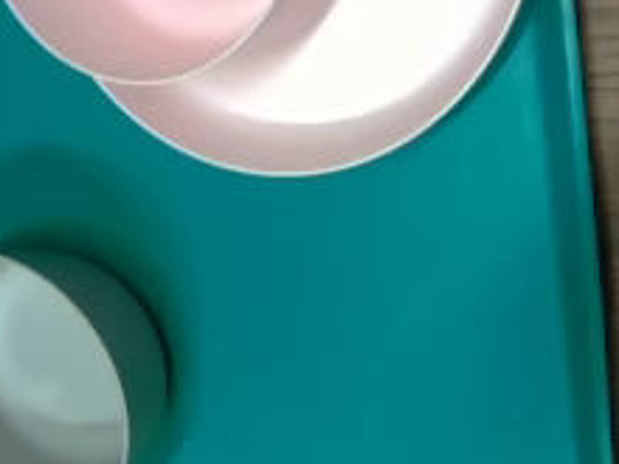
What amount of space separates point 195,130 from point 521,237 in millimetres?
126

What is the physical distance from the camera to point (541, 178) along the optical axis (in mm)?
311

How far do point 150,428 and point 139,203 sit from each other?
90 millimetres

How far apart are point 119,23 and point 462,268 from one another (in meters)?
0.154

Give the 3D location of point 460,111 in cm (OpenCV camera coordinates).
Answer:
(5.4, -4.3, 31.8)

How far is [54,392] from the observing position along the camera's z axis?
1.379ft

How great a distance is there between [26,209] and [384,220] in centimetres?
16.0

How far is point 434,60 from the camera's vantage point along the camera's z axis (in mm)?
307

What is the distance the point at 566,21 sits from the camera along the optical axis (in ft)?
0.930

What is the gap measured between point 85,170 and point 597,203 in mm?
208

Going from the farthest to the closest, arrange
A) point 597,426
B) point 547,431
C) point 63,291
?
point 63,291 → point 547,431 → point 597,426

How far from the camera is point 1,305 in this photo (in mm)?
417

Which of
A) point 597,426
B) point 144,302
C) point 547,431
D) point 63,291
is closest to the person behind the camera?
point 597,426

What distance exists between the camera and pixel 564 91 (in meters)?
0.292

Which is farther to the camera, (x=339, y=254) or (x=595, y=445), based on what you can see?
(x=339, y=254)

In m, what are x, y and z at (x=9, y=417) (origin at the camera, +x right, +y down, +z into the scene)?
(-0.129, 0.081, 0.423)

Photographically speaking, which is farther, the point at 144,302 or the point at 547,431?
the point at 144,302

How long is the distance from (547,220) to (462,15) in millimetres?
77

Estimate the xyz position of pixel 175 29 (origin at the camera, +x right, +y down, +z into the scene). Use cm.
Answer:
(-4.8, -7.5, 34.6)

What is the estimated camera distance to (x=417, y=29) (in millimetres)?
310

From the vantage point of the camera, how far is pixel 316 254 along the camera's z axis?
355mm

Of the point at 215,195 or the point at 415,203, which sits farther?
the point at 215,195

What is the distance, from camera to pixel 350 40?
0.322 m
